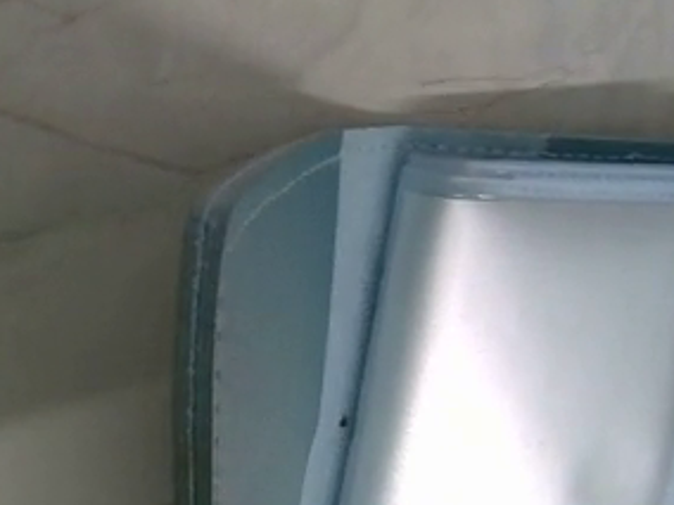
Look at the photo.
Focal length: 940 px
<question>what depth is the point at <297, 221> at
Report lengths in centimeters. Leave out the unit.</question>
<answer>12.0</answer>
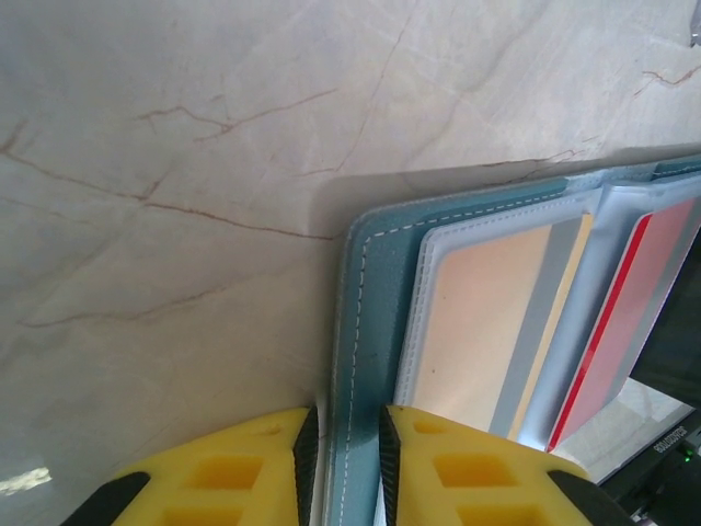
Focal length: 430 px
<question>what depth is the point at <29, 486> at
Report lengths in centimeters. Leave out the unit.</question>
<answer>6.4</answer>
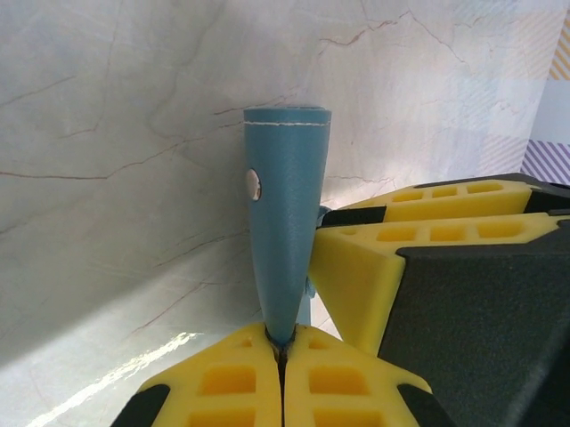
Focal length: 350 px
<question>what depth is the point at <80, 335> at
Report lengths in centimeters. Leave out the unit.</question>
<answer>9.5</answer>
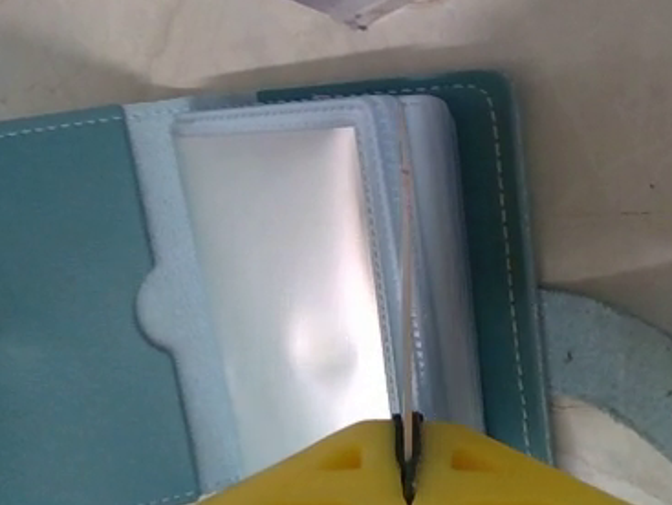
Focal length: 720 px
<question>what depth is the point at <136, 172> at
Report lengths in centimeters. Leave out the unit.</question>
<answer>17.4</answer>
